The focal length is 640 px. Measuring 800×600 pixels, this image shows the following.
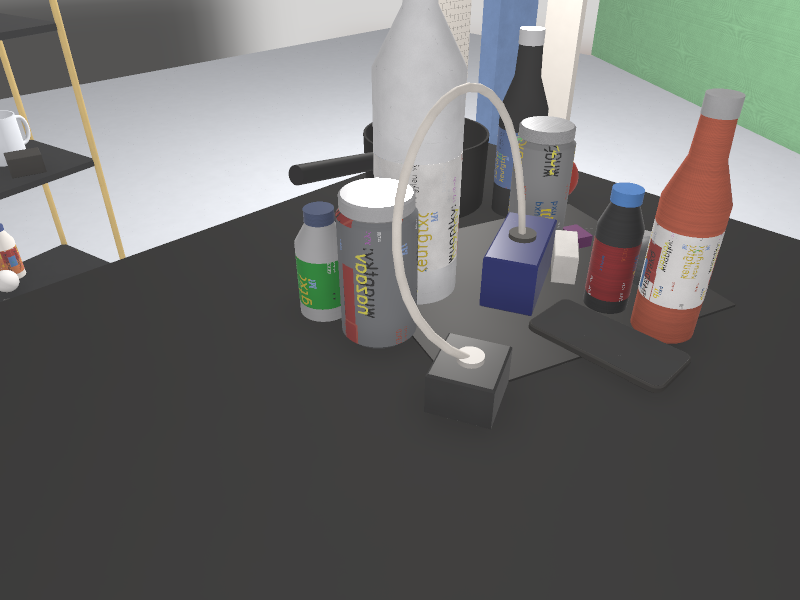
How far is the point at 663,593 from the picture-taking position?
1.328 ft

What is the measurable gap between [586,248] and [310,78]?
169.12 inches

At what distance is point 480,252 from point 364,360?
0.798ft

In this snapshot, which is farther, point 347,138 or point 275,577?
point 347,138

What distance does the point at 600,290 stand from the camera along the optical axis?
0.652 metres

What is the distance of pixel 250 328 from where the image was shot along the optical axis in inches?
25.38

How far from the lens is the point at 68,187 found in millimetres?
3009

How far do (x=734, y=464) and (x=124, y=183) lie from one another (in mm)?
3077

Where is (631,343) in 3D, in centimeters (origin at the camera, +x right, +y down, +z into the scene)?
(22.0, 4.1, 60.6)

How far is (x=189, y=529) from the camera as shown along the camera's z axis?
0.444 meters

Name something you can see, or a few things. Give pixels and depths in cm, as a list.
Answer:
- bottle [615,250]: 62.3 cm
- block [565,257]: 69.4 cm

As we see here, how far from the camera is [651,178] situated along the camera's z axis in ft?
10.192

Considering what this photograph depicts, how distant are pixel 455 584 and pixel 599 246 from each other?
363mm

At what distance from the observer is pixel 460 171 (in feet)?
2.054

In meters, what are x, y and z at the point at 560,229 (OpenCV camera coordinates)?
(0.192, -0.084, 0.764)

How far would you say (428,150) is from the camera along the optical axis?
58.5 cm

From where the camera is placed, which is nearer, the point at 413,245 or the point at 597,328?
the point at 413,245

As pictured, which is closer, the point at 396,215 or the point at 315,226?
the point at 396,215
